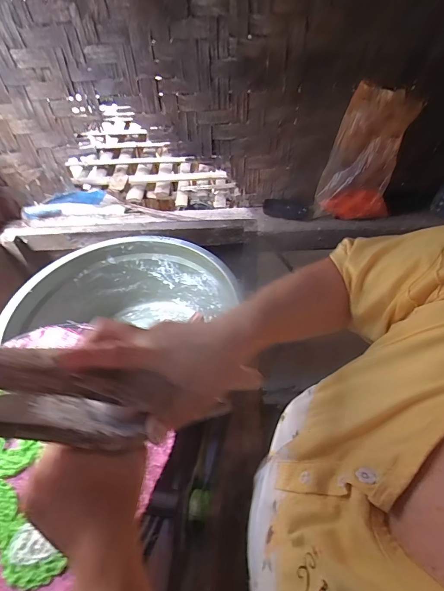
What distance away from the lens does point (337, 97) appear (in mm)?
669

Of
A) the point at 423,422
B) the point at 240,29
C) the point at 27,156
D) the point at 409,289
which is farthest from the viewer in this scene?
the point at 27,156

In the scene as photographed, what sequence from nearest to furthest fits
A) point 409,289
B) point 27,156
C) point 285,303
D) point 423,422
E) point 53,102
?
point 423,422 → point 409,289 → point 285,303 → point 53,102 → point 27,156

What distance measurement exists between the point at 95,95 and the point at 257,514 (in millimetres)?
799

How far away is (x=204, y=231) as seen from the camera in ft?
2.33

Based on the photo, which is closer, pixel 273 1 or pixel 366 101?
pixel 273 1

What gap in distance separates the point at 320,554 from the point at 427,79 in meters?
0.78

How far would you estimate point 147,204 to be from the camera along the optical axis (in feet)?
3.09

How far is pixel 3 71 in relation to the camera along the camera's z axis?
66.8cm

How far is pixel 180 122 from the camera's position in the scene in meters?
0.74

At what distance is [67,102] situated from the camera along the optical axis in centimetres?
71.6

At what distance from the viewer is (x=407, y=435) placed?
0.775 feet

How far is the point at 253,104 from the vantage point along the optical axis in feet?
2.28

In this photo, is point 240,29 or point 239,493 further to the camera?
point 240,29

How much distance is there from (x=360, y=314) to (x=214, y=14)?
0.57 metres

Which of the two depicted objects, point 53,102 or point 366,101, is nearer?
point 366,101

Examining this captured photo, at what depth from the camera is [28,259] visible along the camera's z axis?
0.77 metres

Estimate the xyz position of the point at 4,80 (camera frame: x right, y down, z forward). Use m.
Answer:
(-0.433, -0.428, 0.681)

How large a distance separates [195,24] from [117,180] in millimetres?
429

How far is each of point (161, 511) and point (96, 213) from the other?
2.329 ft

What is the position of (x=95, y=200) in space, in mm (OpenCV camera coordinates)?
(-335, -252, 906)

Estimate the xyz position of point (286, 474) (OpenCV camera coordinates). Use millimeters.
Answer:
(60, 169, 322)

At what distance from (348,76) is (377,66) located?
5.5 centimetres
